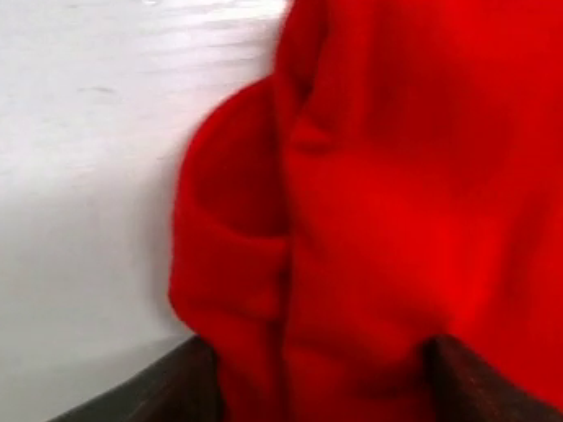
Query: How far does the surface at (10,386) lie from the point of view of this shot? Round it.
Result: Around 15cm.
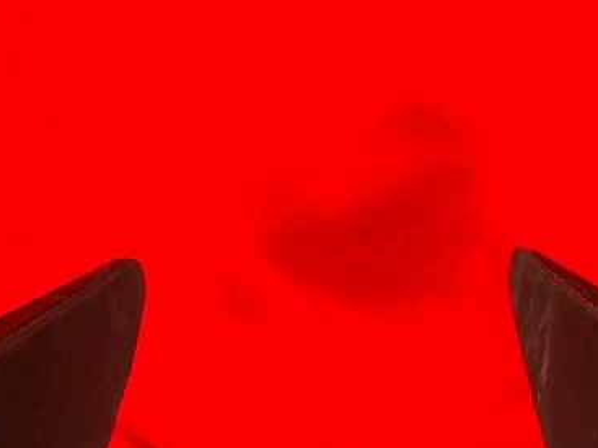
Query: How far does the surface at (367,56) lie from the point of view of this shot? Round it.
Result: Around 15cm.
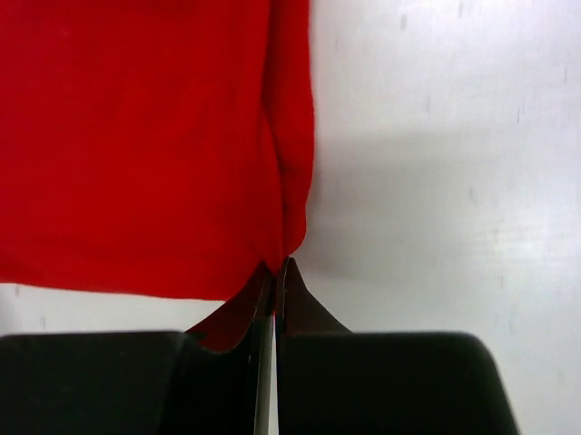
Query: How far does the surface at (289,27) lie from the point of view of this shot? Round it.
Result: Around 13cm.
